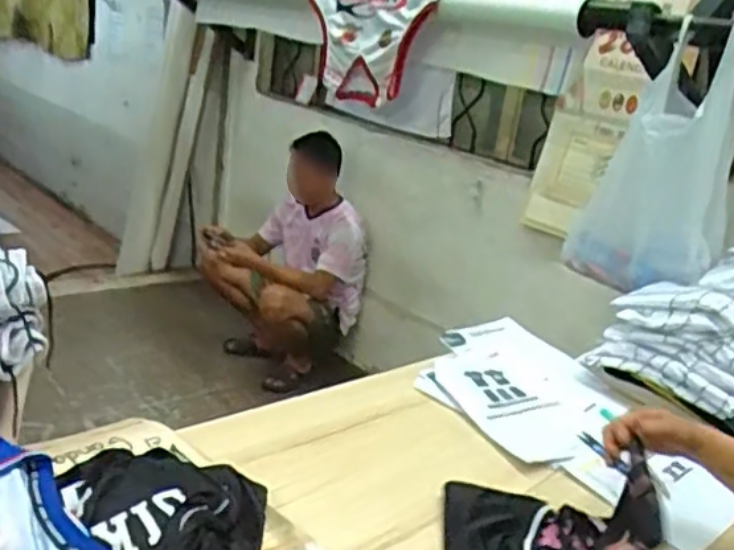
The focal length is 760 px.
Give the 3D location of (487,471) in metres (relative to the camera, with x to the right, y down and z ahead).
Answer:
(0.170, 0.277, 1.079)

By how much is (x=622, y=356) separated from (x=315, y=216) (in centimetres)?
151.4

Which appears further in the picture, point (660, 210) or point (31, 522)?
point (660, 210)

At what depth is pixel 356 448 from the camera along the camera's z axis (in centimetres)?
110.2

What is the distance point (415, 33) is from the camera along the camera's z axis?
189.1cm

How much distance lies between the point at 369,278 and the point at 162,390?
79.1 centimetres

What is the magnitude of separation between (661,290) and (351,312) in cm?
156.4

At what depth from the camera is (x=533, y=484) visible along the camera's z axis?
1081 millimetres

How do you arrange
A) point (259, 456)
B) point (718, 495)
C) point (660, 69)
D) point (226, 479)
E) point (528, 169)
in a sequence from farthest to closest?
point (528, 169)
point (660, 69)
point (718, 495)
point (259, 456)
point (226, 479)

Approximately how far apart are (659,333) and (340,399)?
0.555m

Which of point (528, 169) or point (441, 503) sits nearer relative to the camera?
point (441, 503)

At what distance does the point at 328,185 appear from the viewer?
2.665m

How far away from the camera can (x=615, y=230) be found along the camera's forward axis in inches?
59.07

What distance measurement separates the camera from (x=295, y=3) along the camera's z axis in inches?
103.25

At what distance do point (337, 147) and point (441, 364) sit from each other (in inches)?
56.78

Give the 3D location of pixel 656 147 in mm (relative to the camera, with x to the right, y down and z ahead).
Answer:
(541, -238, 1413)

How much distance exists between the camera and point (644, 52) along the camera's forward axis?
142.6 cm

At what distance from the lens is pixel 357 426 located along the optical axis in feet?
3.786

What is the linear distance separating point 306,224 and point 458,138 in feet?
2.108

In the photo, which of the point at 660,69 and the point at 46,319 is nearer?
the point at 46,319

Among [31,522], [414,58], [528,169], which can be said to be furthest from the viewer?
[528,169]

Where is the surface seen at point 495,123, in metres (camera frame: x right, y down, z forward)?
(0.403, -0.476, 2.387)

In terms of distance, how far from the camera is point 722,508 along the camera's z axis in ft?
3.843
